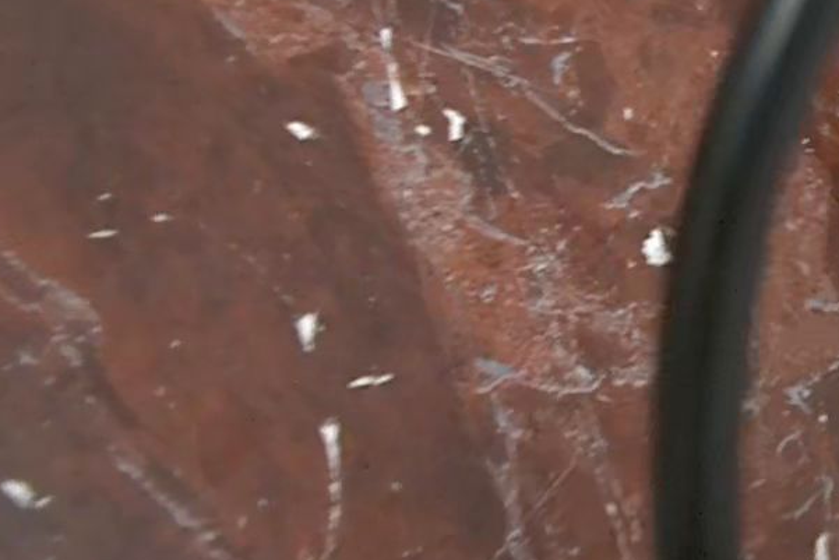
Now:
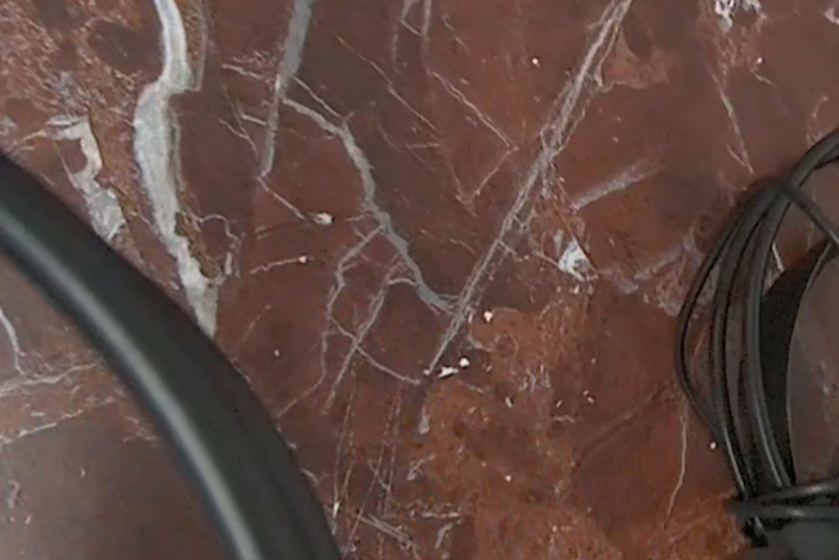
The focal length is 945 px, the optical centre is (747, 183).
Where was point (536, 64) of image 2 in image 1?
out of view
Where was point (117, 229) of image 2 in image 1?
out of view
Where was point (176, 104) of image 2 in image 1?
out of view
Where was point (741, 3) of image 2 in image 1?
out of view
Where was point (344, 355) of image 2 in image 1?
out of view
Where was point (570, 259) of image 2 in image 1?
out of view
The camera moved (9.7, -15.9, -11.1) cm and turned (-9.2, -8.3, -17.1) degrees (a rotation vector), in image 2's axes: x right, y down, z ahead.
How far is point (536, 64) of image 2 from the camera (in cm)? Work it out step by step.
Same point in image 1: out of view, so can't triangulate
Depth by eye: about 33.0 cm
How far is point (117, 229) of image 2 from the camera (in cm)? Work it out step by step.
Same point in image 1: out of view, so can't triangulate
Depth by eye: about 27.6 cm
